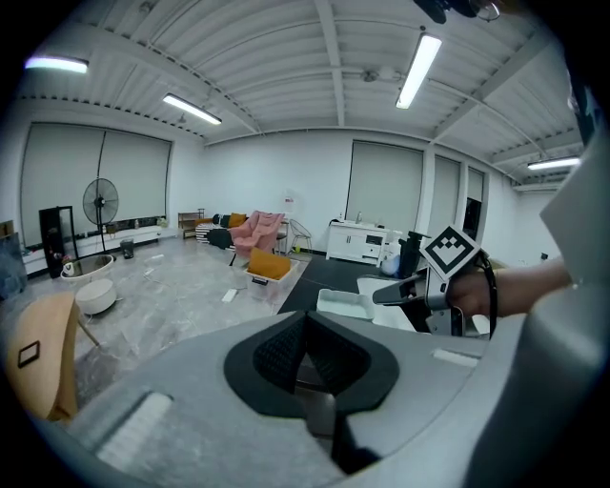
Could you estimate how far the tray at (342, 304) is from the camera, in feet? A rough figure will do.
1 foot
What distance separates pixel (213, 236) from the camera, in feet? A rough figure will do.
10 feet
